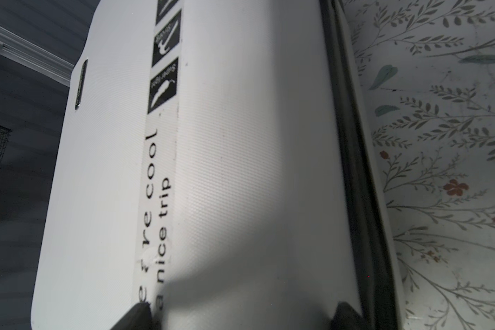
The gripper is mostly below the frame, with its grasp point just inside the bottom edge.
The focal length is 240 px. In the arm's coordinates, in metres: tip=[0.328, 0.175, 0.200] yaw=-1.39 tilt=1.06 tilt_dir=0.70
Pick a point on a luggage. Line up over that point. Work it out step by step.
Luggage: at (227, 195)
Going straight down, the gripper lands at: (239, 316)
Offset right in the picture ~ 0.011 m, after correcting for the viewing angle (in raw pixels, the point is left of the landing spot)
Offset up in the picture ~ 0.041 m
Picture right, in the arm's axes = (cos(yaw), sin(yaw)) = (cos(-1.39), sin(-1.39)) = (0.180, -0.984)
Picture up, in the arm's axes = (-sin(yaw), cos(yaw)) = (0.984, 0.180)
Move = offset right * picture right + offset up * picture up = 0.011 * (0.180, -0.984) + 0.041 * (0.984, 0.180) = (0.042, -0.003) m
Target = tip + move = (0.328, 0.175) + (0.042, -0.003) = (0.370, 0.172) m
Distance to move = sqrt(0.042**2 + (-0.003)**2) = 0.042 m
Lined up before moving (within 0.02 m)? 0.042 >= 0.02, so no
